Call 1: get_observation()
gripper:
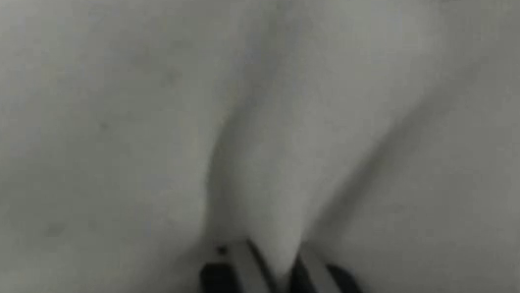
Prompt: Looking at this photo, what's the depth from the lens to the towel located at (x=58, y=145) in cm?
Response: 16 cm

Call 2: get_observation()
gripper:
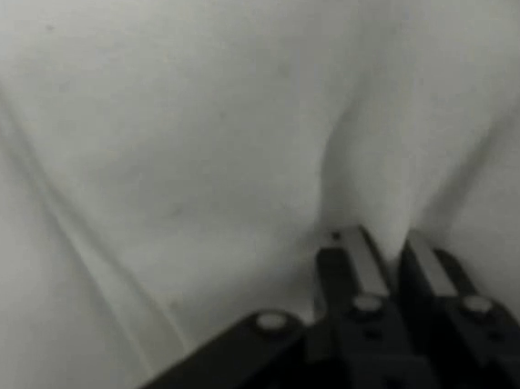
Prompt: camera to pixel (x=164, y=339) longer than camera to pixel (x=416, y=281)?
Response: yes

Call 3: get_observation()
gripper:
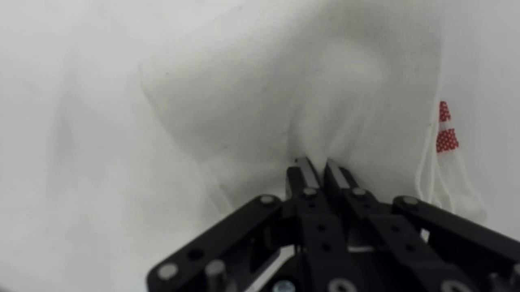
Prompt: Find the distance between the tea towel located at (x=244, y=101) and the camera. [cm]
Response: 16 cm

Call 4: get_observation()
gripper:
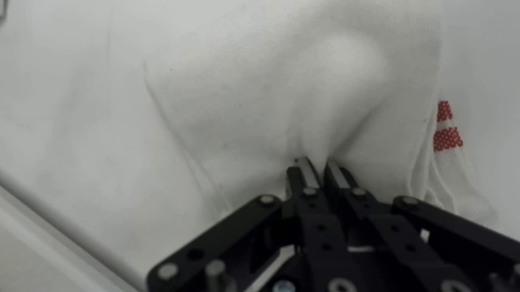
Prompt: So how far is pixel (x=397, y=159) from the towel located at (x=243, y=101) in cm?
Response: 8 cm

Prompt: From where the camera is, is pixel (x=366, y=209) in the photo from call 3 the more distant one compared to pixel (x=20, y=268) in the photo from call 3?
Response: no

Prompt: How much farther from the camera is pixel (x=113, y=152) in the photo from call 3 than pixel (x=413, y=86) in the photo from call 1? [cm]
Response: 5 cm

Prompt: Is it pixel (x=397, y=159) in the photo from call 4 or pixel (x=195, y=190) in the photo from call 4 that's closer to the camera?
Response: pixel (x=397, y=159) in the photo from call 4

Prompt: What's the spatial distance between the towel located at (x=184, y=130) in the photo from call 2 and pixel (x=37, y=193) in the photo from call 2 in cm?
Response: 5 cm

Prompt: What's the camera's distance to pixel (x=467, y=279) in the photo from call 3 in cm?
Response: 8 cm

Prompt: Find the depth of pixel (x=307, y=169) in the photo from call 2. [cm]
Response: 17 cm

